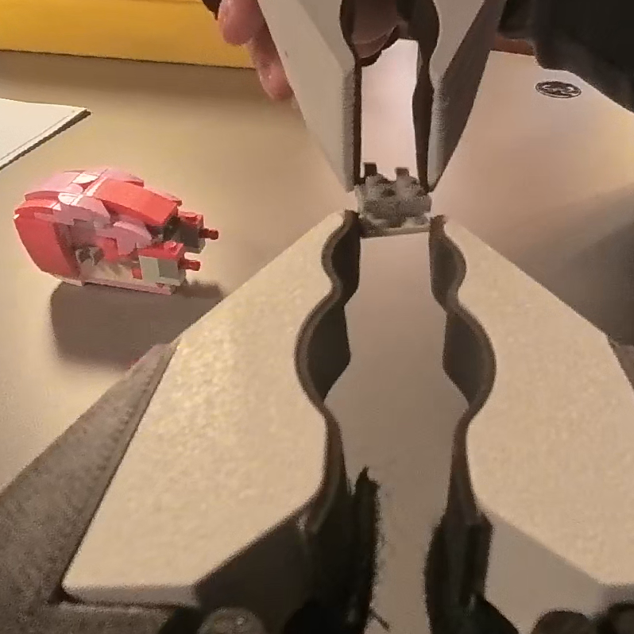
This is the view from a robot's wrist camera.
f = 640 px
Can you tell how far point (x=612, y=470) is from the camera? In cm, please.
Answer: Looks like 7.2 cm.
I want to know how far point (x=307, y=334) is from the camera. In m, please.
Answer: Somewhere near 0.099 m.
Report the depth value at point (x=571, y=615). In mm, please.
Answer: Depth: 60 mm.
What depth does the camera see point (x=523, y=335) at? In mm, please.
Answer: 94 mm from the camera.
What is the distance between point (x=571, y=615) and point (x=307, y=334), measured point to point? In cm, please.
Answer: They're about 5.3 cm apart.
